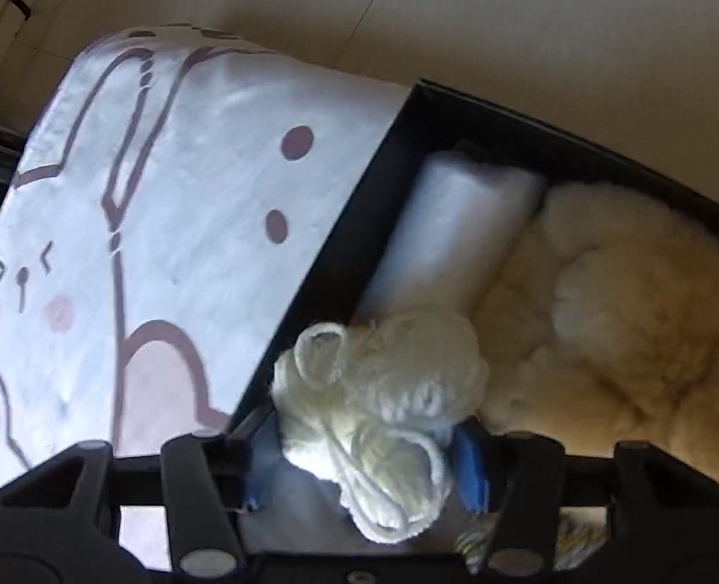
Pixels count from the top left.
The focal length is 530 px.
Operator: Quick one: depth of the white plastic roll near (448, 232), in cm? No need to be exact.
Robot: 17
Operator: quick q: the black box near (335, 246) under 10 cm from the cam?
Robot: No.
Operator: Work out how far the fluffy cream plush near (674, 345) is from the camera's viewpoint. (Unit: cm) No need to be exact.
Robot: 11
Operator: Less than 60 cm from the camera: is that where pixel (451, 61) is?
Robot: Yes.
